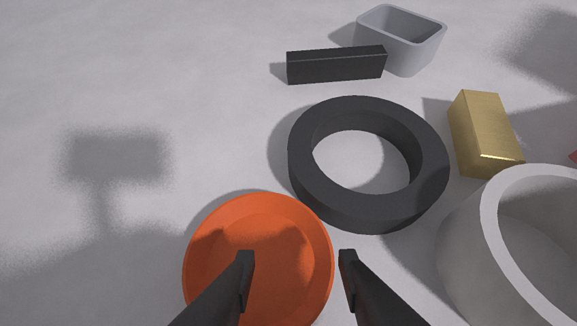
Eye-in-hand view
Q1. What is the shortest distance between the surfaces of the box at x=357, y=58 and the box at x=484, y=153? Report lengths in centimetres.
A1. 7.0

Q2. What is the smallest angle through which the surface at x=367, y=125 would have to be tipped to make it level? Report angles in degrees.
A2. 90

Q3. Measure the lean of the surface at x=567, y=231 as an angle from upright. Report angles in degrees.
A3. 0

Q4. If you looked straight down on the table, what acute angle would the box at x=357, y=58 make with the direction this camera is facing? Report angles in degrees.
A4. 86

